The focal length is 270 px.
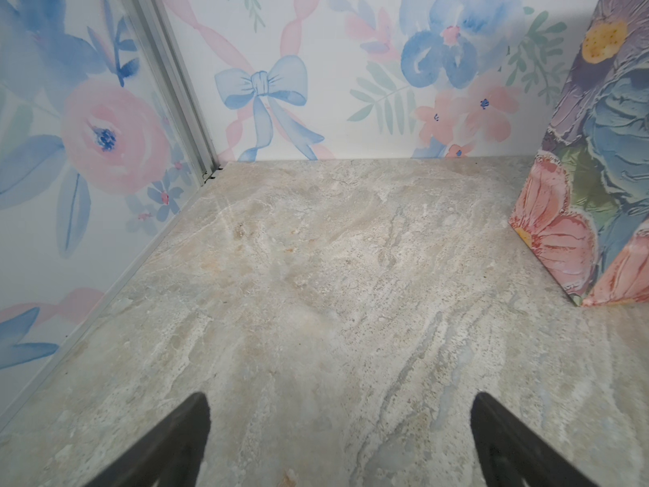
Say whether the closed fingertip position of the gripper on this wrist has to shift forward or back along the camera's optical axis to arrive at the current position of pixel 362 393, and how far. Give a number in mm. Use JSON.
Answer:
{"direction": "forward", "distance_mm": 83}

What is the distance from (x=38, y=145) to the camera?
0.910ft

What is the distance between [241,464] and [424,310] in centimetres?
15.7

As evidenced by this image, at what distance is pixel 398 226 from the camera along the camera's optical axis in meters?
0.298

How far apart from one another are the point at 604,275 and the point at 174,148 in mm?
528

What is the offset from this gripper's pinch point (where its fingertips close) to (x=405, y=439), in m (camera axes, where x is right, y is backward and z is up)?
(0.042, -0.061, -0.054)

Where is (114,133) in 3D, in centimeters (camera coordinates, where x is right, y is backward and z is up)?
(-25.2, -35.3, 12.5)

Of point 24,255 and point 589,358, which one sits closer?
point 589,358

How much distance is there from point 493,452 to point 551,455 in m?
0.020

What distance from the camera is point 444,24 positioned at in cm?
34.4

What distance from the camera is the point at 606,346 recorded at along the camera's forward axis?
0.578 ft

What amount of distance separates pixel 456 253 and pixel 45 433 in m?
0.334

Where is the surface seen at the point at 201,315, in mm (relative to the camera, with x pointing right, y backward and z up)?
(-104, -240, -58)

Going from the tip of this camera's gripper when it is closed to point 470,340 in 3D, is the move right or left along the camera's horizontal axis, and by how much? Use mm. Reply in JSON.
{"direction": "right", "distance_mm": 103}

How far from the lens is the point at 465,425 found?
154 millimetres

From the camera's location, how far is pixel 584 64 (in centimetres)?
19.0

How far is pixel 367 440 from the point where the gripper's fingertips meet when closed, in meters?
0.087

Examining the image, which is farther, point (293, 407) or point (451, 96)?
point (451, 96)

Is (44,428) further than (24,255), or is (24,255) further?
(24,255)

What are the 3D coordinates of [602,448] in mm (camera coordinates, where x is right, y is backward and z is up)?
(155, -138, -106)

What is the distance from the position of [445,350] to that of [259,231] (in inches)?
8.80

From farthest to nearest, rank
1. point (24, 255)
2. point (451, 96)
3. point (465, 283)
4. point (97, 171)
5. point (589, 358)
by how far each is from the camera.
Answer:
point (451, 96) > point (97, 171) > point (24, 255) > point (465, 283) > point (589, 358)

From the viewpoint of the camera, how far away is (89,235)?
12.68 inches

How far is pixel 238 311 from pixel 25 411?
0.481 ft

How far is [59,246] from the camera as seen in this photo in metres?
0.293

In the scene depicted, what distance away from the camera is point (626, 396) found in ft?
0.503

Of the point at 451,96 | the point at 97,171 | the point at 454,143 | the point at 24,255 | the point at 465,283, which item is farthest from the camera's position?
the point at 454,143
